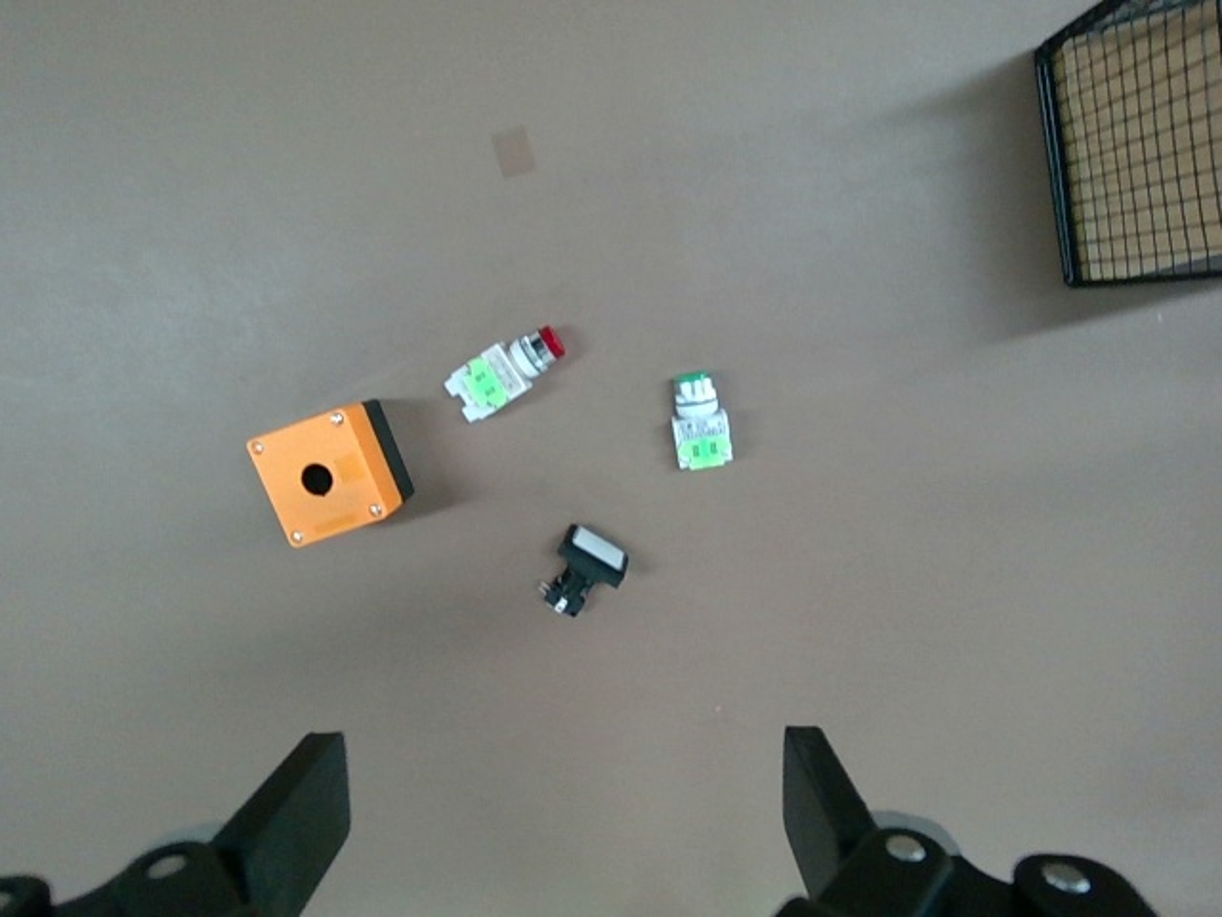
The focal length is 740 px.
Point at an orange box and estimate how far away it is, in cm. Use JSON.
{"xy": [333, 472], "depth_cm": 48.4}
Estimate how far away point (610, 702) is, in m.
0.58
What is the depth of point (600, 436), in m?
0.54
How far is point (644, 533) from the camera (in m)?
0.55
